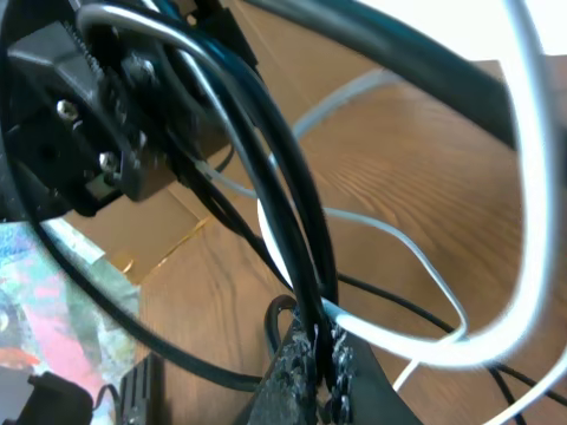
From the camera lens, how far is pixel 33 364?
0.923 m

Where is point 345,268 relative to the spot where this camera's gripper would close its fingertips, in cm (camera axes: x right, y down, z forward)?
(7.1, 3.6, 38.4)

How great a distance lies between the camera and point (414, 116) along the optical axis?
0.656 meters

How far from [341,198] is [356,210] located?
0.056 m

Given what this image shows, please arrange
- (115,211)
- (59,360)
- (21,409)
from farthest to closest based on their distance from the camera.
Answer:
(59,360), (115,211), (21,409)

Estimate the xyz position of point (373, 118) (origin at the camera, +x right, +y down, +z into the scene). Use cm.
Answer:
(18.2, -18.8, 75.5)

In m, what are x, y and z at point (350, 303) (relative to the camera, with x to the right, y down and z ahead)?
(0.076, 0.103, 0.428)

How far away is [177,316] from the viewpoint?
26.42 inches

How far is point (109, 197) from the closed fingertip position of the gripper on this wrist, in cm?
12.3

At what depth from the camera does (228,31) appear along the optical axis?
0.168 meters

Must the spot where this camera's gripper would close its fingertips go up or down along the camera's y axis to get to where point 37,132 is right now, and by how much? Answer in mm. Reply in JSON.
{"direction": "up", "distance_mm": 64}

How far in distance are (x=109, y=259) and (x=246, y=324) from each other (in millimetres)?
516

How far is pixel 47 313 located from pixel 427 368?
88.4cm

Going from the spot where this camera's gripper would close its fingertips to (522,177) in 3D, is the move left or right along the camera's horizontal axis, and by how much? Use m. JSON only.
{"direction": "right", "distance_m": 0.252}

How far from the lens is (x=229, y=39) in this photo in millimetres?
169

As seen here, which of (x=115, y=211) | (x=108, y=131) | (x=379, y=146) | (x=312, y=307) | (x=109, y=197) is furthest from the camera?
(x=115, y=211)

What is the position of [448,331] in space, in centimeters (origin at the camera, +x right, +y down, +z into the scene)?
(14.4, 10.4, 32.3)

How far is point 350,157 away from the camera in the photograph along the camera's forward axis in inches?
27.41

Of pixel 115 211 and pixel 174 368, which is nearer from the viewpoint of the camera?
pixel 174 368

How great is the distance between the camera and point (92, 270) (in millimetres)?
909

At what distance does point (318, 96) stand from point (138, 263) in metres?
0.580

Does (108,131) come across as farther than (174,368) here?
No

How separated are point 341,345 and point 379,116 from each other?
729mm

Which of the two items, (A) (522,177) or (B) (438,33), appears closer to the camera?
(A) (522,177)

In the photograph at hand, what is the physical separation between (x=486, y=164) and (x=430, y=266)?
0.542 ft

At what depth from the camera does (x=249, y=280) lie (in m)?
0.605

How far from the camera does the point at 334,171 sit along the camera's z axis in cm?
69.1
